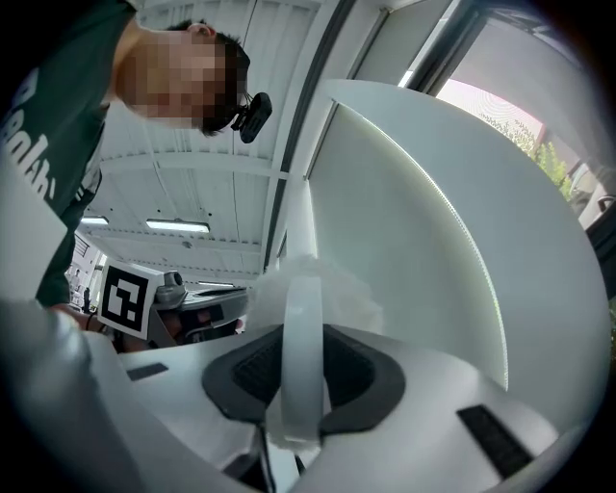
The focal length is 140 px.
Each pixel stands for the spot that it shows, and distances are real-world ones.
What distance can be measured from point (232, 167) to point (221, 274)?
360.7 centimetres

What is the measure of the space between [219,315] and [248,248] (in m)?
2.916

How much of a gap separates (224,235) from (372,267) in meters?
2.782

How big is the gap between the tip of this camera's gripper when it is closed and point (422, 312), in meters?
0.332

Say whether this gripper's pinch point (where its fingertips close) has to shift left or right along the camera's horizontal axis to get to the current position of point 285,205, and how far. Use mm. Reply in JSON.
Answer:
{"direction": "left", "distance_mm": 294}

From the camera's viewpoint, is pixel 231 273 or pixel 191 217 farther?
pixel 231 273

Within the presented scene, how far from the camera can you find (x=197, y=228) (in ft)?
6.041

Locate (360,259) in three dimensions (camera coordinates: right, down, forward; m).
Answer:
(0.191, 0.036, 0.531)

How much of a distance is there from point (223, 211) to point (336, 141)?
1938 millimetres

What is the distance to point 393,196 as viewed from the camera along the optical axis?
1.296 feet

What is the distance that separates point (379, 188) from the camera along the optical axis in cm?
45.2

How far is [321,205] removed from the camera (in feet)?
3.174

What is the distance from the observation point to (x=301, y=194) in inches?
49.14

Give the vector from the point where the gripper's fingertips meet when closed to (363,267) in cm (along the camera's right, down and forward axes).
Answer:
(20.2, 1.0, 40.6)

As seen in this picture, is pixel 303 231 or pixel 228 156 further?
pixel 228 156

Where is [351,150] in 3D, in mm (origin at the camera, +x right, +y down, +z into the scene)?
(211, -500, 635)

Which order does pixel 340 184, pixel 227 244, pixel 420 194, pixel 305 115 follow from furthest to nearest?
pixel 227 244 → pixel 305 115 → pixel 340 184 → pixel 420 194

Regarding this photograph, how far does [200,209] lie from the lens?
190.9 cm

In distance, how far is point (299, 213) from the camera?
1.151 meters

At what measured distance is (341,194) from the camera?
71.5cm

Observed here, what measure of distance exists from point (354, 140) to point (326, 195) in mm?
370

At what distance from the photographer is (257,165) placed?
1.366m

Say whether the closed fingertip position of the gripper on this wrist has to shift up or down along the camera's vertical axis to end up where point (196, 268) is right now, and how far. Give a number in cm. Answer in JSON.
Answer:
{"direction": "down", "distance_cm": 48.6}

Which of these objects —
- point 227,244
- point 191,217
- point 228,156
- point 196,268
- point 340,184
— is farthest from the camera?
point 196,268

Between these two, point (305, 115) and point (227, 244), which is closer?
point (305, 115)

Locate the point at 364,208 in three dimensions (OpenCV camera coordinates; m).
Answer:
(0.211, -0.161, 0.533)

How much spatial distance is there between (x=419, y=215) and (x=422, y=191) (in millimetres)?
63
